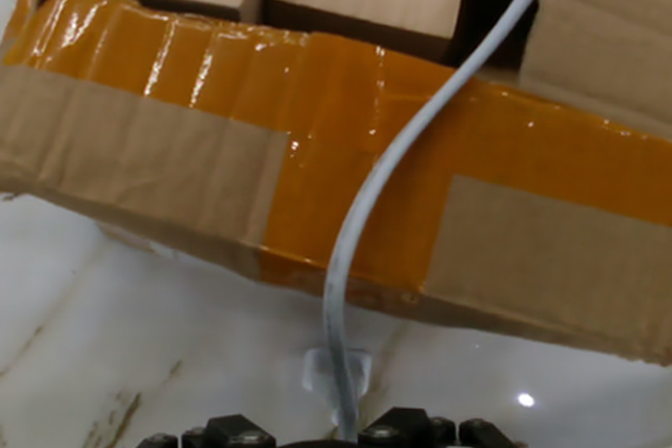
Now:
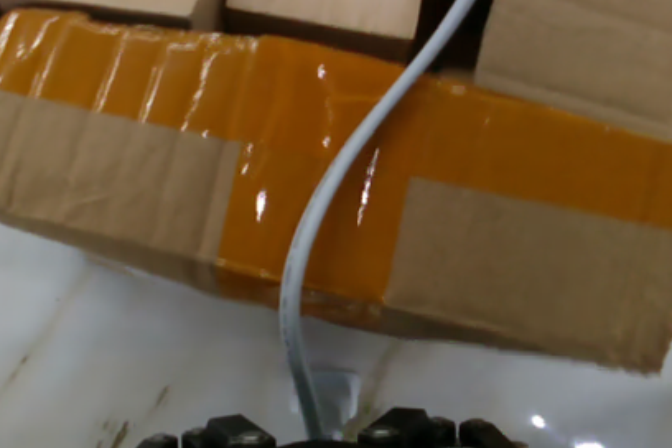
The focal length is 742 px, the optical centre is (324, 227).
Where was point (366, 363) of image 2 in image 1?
[376, 342]
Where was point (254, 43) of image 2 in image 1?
[305, 38]
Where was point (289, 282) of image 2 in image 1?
[335, 270]
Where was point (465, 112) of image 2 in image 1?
[509, 114]
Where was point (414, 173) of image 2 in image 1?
[457, 171]
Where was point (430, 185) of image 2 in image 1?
[473, 183]
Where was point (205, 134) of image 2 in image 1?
[254, 123]
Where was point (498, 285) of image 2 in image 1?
[532, 281]
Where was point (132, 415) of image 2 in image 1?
[145, 387]
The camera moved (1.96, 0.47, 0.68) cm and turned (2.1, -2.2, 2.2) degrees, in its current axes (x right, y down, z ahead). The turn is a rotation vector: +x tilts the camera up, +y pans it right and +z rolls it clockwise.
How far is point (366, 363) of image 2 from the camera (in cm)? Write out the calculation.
Same point in image 1: (376, 342)
Lens distortion: small
With the camera's turn undone = (376, 342) rotated by (-2.1, 2.2, -2.2) degrees = (410, 368)
Disparity in x = 410 - 366 = 44 px
Pixels from centre = 410 - 324 = 86 px
Depth = (focal length * move right - pixels from centre * move ahead) / disparity = (742 * 1.96 - 86 * 0.68) / 44 = (1454.32 - 58.48) / 44 = 1395.84 / 44 = 31.7 cm
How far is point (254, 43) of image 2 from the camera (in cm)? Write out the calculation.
Same point in image 1: (305, 38)
Lens distortion: small
With the camera's turn undone = (305, 38) rotated by (-2.1, 2.2, -2.2) degrees = (327, 67)
Disparity in x = 327 - 254 = 73 px
Pixels from centre = 327 - 324 = 3 px
Depth = (focal length * move right - pixels from centre * move ahead) / disparity = (742 * 1.96 - 3 * 0.68) / 73 = (1454.32 - 2.04) / 73 = 1452.28 / 73 = 19.9 cm
